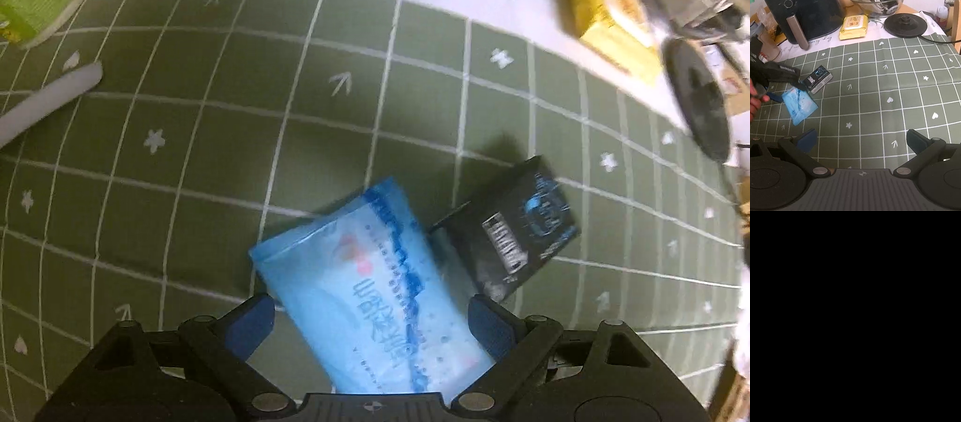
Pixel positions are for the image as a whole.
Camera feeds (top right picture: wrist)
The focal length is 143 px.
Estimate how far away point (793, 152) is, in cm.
7.0
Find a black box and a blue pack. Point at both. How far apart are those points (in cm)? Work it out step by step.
Black box: at (818, 79), depth ~ 36.3 cm
Blue pack: at (800, 104), depth ~ 34.6 cm
Difference in the image plane ~ 8.3 cm
Depth difference = 36.3 - 34.6 = 1.7 cm
Distance = sqrt(difference in the image plane**2 + depth difference**2) = sqrt(8.3**2 + 1.7**2) = 8.5 cm
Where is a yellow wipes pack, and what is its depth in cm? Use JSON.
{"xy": [853, 27], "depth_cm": 43.2}
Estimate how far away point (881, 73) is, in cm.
36.4
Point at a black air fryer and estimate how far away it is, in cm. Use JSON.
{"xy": [803, 2], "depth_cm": 35.6}
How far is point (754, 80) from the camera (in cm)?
23.6
